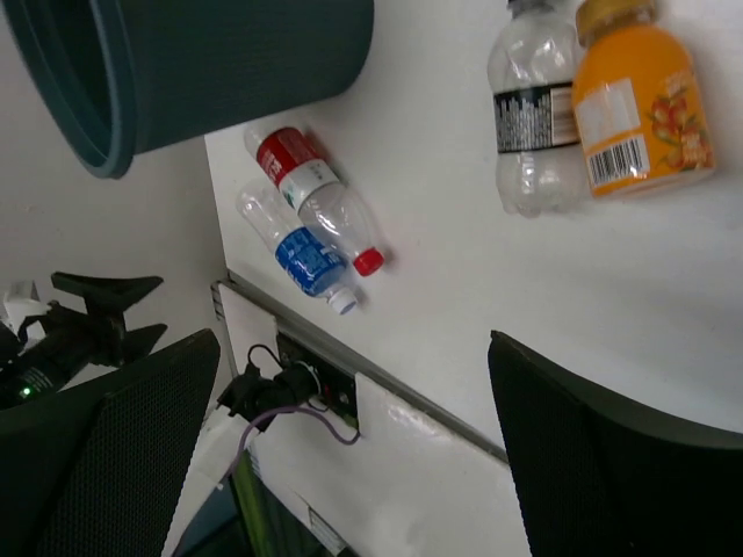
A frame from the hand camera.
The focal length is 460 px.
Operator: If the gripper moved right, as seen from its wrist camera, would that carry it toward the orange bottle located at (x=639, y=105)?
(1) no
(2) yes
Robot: (2) yes
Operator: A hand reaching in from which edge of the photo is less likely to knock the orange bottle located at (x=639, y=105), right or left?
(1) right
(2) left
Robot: (2) left
